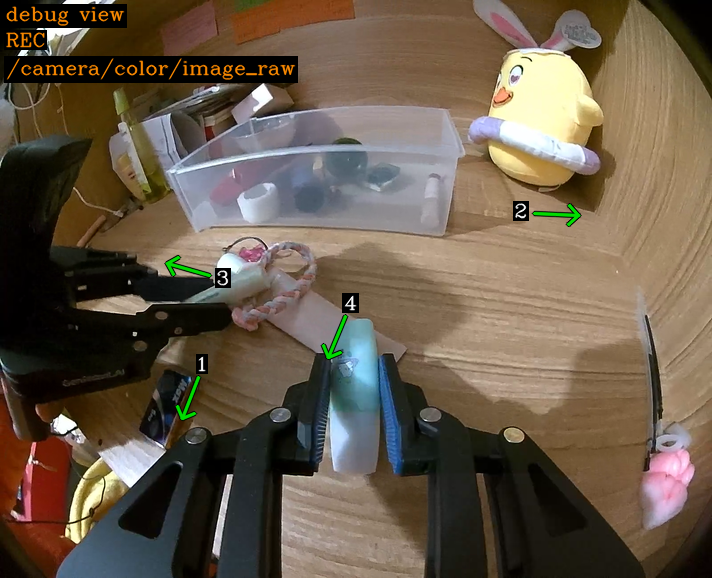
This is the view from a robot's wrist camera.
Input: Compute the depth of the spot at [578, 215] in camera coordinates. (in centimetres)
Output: roughly 22.0 cm
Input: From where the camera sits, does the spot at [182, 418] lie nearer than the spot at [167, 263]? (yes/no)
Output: yes
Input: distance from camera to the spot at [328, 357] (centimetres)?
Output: roughly 11.7 cm
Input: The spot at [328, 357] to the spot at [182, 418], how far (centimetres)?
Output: roughly 10.1 cm
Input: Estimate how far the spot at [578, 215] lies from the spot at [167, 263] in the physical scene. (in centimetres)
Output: roughly 44.7 cm
